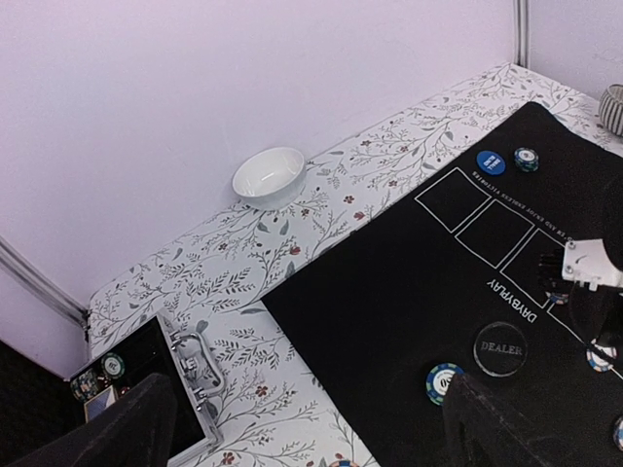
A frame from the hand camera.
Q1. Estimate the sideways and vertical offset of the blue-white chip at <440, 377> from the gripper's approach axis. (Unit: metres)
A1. 0.128 right, then 0.167 down

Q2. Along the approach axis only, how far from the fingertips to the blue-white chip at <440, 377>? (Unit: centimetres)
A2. 13.4

